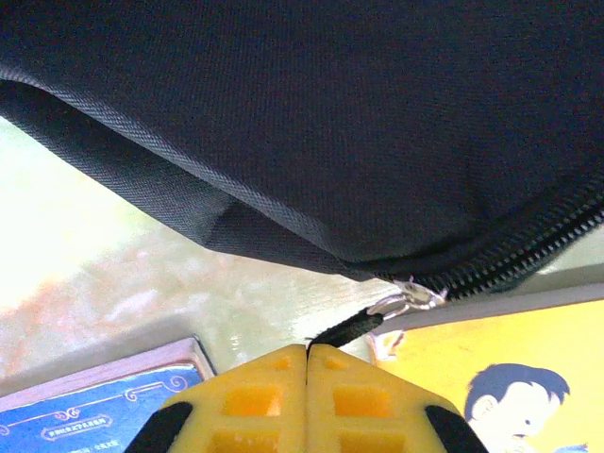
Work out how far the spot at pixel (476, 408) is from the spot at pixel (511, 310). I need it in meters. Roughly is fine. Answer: ~0.05 m
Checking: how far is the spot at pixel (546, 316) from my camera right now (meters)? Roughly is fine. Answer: ~0.17 m
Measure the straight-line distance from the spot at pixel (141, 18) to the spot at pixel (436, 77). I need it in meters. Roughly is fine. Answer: ~0.11 m
